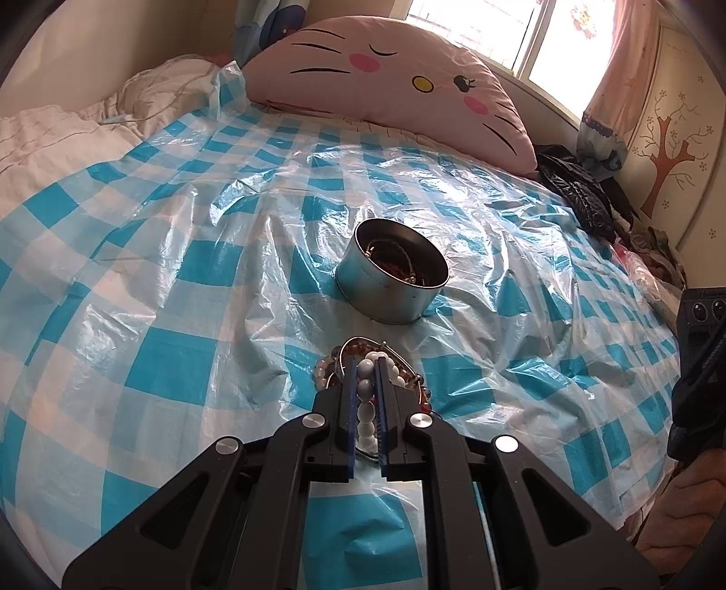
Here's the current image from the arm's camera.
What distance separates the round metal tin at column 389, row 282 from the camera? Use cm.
I'd say 22 cm.
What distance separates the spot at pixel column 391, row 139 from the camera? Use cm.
I'd say 73 cm.
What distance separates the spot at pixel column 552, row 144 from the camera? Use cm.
I'd say 99 cm.
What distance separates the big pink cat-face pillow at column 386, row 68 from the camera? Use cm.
I'd say 66 cm.
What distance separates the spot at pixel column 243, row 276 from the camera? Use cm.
I'd say 23 cm.
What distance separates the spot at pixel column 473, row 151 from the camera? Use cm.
I'd say 81 cm.
